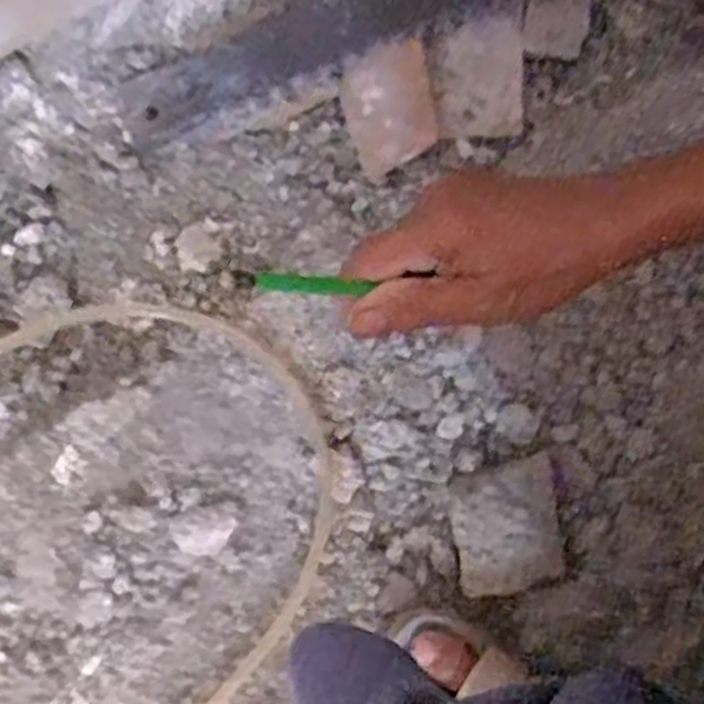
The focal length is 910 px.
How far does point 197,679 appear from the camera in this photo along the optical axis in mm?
655

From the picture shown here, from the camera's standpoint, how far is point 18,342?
26.67 inches

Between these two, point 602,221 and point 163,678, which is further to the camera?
point 163,678

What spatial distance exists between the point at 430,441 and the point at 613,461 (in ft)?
0.456

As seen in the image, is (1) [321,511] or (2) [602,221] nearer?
(2) [602,221]

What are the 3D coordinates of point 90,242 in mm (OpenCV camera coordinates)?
(-201, -84, 690)

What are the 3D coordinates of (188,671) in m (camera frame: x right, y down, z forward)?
(-0.115, 0.224, 0.656)

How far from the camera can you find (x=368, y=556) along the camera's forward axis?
68.3cm

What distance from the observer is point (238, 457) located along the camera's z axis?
66.7cm

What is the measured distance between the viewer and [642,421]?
69.8 centimetres

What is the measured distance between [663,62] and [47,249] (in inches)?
19.40

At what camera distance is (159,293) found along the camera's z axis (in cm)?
68.3

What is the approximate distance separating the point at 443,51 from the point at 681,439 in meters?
0.347

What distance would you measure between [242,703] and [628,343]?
38.3cm

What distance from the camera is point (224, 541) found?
26.04 inches

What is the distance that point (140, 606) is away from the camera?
65.2 centimetres

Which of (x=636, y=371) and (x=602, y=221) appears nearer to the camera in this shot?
(x=602, y=221)

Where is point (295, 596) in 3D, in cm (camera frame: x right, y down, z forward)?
(-4.1, 17.6, 67.0)

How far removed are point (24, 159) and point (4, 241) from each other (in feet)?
0.214

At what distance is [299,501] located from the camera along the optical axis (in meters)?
0.675

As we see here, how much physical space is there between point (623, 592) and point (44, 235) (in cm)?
50.6
